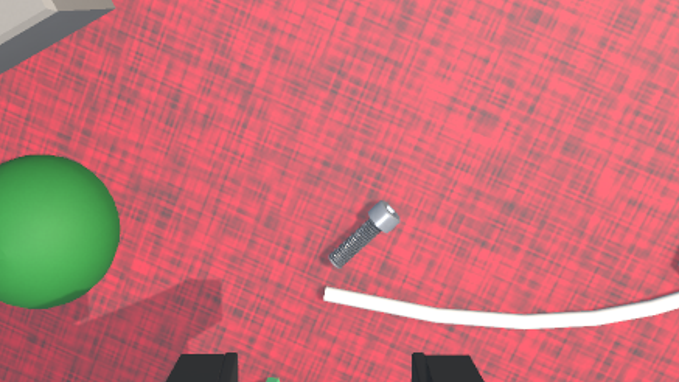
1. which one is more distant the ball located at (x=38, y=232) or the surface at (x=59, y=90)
The surface at (x=59, y=90) is deeper.
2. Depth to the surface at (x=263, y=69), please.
Its depth is about 21.2cm.
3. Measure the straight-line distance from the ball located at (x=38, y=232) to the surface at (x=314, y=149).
Close to 7.3cm.
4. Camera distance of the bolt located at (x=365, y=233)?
Looks like 21.4cm.
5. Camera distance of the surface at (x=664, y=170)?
Approximately 20.8cm.
